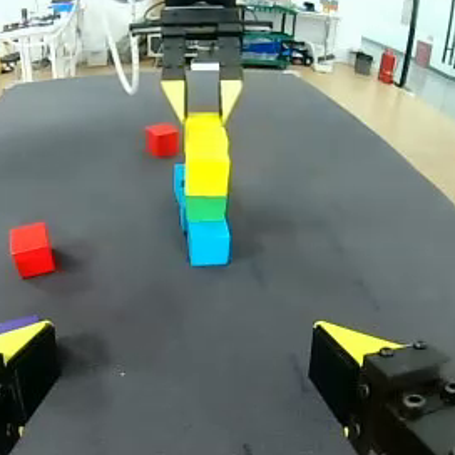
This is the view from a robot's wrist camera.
Query: How wide does the hand have to open to take the blue cube near <206, 236>? [centimetres] Just the number.
Result: 3.2
Query: How far does the blue cube near <206, 236> lie from the point of view of this shot? [centimetres] Just the number.
Result: 27.1
